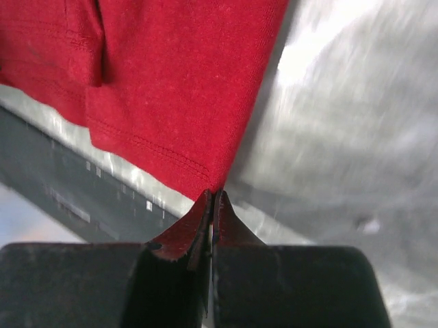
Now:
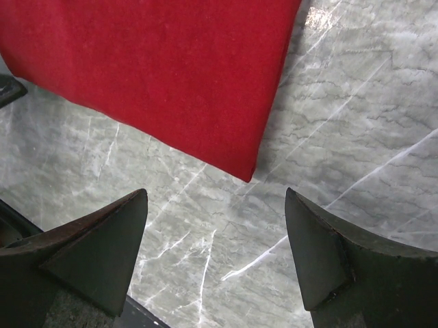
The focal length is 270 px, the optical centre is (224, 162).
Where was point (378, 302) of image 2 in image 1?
on the gripper
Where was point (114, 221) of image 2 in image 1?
on the gripper
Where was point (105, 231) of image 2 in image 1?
on the gripper
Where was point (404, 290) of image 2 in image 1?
on the gripper
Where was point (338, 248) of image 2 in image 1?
on the gripper
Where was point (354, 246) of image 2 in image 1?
on the gripper
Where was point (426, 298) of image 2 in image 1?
on the gripper
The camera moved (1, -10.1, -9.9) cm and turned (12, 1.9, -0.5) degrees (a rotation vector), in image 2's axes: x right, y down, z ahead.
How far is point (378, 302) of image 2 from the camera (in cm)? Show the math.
Match in image 1: it moves with the camera, so can't triangulate
Estimated depth: about 6.0 cm
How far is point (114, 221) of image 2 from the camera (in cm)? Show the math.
Match in image 1: it moves with the camera, so can't triangulate
Estimated depth: about 10.5 cm
